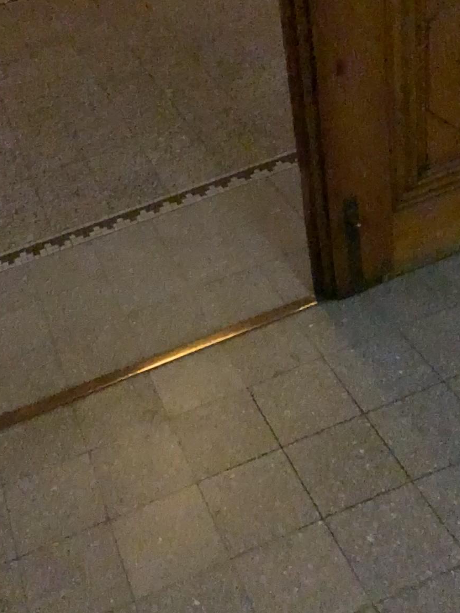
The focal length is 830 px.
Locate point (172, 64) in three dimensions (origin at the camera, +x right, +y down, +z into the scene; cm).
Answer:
(-24, -100, 342)

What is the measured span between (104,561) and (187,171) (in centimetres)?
145

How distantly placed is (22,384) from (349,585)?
98 centimetres

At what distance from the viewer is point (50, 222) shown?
2.68 m

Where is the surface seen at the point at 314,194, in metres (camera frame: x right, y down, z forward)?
(0.20, -0.26, 1.96)

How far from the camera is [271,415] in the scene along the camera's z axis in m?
1.92

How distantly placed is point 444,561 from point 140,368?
2.84 feet

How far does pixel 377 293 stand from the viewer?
2167 mm

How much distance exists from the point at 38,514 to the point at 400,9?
4.35ft

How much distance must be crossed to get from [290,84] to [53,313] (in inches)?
38.3

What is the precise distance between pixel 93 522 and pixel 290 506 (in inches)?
16.4

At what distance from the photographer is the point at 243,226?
8.14 feet

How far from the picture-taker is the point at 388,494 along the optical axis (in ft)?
5.63

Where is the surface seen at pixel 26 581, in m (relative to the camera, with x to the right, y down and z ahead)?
(-0.41, 0.55, 1.69)

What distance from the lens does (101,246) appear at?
2533 millimetres

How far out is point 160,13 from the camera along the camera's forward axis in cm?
388

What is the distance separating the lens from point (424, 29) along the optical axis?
1794 millimetres

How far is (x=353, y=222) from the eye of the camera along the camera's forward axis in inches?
80.4
